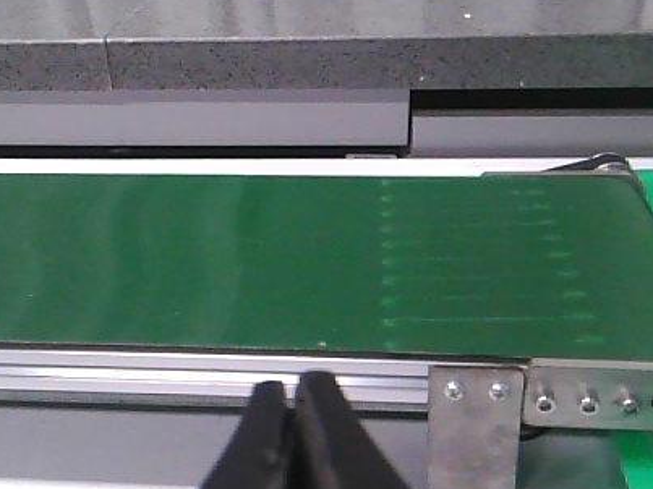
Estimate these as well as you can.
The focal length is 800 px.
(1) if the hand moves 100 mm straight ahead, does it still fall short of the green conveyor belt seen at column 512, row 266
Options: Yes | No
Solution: Yes
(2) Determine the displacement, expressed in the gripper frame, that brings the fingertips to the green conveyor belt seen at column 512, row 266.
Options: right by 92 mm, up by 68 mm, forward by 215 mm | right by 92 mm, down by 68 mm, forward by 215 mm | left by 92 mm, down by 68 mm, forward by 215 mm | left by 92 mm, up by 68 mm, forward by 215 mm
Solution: right by 92 mm, down by 68 mm, forward by 215 mm
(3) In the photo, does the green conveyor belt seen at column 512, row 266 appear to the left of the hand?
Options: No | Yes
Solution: No
